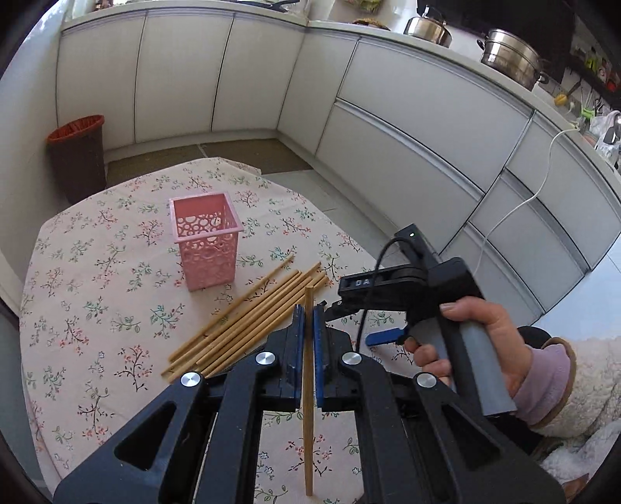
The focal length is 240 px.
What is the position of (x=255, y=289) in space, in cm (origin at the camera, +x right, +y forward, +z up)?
(-7.5, 32.1, -5.0)

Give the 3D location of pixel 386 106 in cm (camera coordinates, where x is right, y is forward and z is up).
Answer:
(28.2, 73.4, 54.4)

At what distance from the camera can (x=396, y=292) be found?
0.193 m

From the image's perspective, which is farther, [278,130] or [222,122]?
[278,130]

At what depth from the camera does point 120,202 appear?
335 mm

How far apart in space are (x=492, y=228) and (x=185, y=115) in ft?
4.368

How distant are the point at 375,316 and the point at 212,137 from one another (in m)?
1.211

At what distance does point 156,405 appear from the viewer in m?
0.048

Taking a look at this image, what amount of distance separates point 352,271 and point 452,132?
0.592 m

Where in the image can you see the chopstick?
(309, 349)

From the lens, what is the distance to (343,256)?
1.370ft

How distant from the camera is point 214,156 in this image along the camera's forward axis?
103.4 cm

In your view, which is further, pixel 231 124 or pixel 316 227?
pixel 231 124

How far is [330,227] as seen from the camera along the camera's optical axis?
46.1cm

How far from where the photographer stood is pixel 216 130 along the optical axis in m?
1.069

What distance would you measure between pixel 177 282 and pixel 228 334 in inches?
4.10

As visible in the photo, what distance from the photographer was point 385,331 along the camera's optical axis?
293 mm

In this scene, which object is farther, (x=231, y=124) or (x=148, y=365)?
(x=231, y=124)
